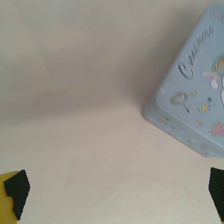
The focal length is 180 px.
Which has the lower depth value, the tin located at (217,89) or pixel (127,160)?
The tin located at (217,89)
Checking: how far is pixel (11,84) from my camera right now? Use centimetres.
27.0 cm
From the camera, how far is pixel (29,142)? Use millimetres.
254 mm
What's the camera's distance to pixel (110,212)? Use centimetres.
24.2 cm
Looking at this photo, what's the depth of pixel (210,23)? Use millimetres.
232 mm
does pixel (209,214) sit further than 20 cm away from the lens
Yes
